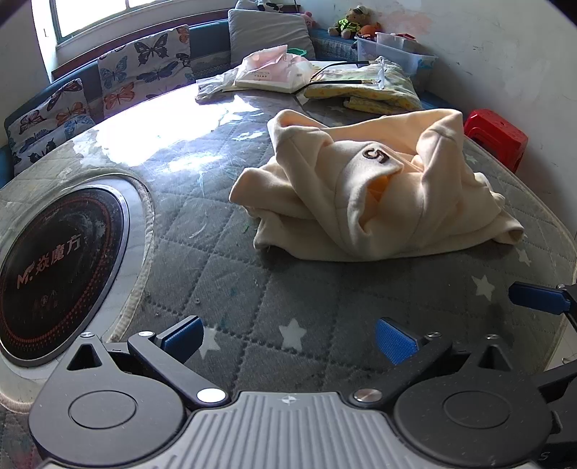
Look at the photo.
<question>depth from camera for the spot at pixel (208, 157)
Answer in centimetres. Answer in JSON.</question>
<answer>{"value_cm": 28.7}</answer>
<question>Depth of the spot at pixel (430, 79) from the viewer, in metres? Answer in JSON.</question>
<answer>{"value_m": 1.196}</answer>
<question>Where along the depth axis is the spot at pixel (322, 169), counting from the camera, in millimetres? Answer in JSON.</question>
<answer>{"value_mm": 189}</answer>
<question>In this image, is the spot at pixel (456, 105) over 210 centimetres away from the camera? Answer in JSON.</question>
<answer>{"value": false}</answer>
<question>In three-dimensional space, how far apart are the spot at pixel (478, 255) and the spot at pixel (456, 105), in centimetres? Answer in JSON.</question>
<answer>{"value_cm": 150.2}</answer>
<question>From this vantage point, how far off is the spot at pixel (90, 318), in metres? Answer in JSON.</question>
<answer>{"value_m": 0.174}</answer>
